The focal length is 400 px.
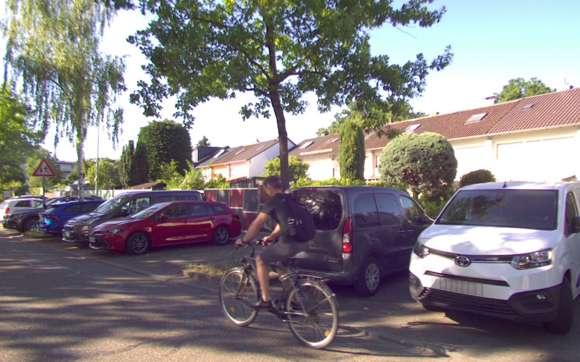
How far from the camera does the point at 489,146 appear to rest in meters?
24.3

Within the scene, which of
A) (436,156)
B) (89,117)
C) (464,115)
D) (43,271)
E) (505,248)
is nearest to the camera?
(505,248)

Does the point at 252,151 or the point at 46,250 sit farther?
the point at 252,151

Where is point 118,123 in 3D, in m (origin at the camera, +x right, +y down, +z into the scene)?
(-7.92, -2.58, 18.65)

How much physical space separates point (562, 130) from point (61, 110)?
2548 cm

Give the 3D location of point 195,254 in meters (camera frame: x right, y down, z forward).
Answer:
(-2.71, 2.06, 11.39)

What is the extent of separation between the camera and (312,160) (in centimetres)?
3929

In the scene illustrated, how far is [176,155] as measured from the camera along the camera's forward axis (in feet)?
117

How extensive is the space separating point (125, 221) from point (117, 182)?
66.6 feet

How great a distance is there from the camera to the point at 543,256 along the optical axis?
4.34 m

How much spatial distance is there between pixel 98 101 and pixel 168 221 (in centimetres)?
968

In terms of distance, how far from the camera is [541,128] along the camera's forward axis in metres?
21.4

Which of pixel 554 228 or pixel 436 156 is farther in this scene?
pixel 436 156

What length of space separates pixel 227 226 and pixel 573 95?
76.1 ft

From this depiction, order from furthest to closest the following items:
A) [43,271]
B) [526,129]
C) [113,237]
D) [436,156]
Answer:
[526,129] > [436,156] > [113,237] > [43,271]

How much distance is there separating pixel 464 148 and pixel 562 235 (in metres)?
23.3

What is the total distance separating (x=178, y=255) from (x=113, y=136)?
9960 millimetres

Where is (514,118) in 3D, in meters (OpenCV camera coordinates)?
(14.09, -3.82, 24.48)

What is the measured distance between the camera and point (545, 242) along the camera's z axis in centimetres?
428

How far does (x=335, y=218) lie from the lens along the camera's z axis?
3.83 metres

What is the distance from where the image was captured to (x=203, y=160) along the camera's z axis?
5713cm

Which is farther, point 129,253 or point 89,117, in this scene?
point 89,117

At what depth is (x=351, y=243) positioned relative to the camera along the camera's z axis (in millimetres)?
5889
